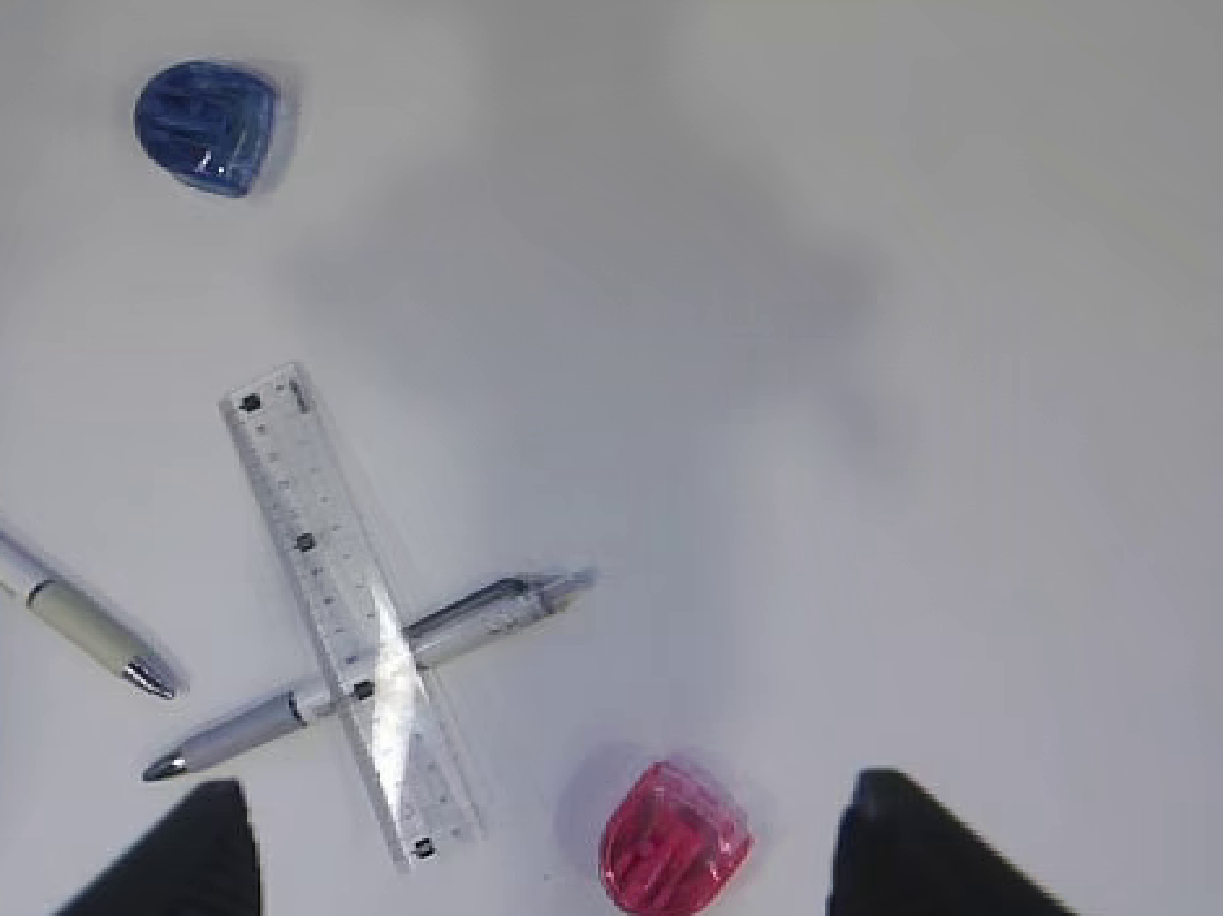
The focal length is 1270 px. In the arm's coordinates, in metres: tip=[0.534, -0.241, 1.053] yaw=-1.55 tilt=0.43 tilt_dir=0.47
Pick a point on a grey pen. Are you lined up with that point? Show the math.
Grey pen: at (511, 605)
Going straight down, the gripper lands at: (694, 595)
Error right in the picture ~ -0.054 m
Error up in the picture ~ -0.003 m
Picture right, in the arm's axes = (cos(yaw), sin(yaw)) = (cos(-1.55), sin(-1.55)) = (0.021, -1.000)
Picture up, in the arm's axes = (-sin(yaw), cos(yaw)) = (1.000, 0.021)
Move = error right * picture right + error up * picture up = -0.054 * (0.021, -1.000) + (-0.003) * (1.000, 0.021) = (-0.004, 0.054) m
Target = tip + move = (0.534, -0.241) + (-0.004, 0.054) = (0.530, -0.187) m
Length of the move = sqrt((-0.004)**2 + 0.054**2) = 0.054 m
Lined up (within 0.02 m)? 0.054 >= 0.02, so no
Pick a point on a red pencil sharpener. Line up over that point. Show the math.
Red pencil sharpener: at (675, 841)
Going straight down, the gripper lands at: (694, 595)
Error right in the picture ~ -0.004 m
Error up in the picture ~ -0.069 m
Picture right, in the arm's axes = (cos(yaw), sin(yaw)) = (cos(-1.55), sin(-1.55)) = (0.021, -1.000)
Picture up, in the arm's axes = (-sin(yaw), cos(yaw)) = (1.000, 0.021)
Move = error right * picture right + error up * picture up = -0.004 * (0.021, -1.000) + (-0.069) * (1.000, 0.021) = (-0.069, 0.003) m
Target = tip + move = (0.534, -0.241) + (-0.069, 0.003) = (0.465, -0.238) m
Length of the move = sqrt((-0.069)**2 + 0.003**2) = 0.069 m
Already lined up (within 0.02 m)? 0.069 >= 0.02, so no
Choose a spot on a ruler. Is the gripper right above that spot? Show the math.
Ruler: at (396, 729)
Going straight down, the gripper lands at: (694, 595)
Error right in the picture ~ -0.090 m
Error up in the picture ~ -0.042 m
Picture right, in the arm's axes = (cos(yaw), sin(yaw)) = (cos(-1.55), sin(-1.55)) = (0.021, -1.000)
Picture up, in the arm's axes = (-sin(yaw), cos(yaw)) = (1.000, 0.021)
Move = error right * picture right + error up * picture up = -0.090 * (0.021, -1.000) + (-0.042) * (1.000, 0.021) = (-0.044, 0.089) m
Target = tip + move = (0.534, -0.241) + (-0.044, 0.089) = (0.490, -0.152) m
Length of the move = sqrt((-0.044)**2 + 0.089**2) = 0.099 m
Lined up (within 0.02 m)? 0.099 >= 0.02, so no
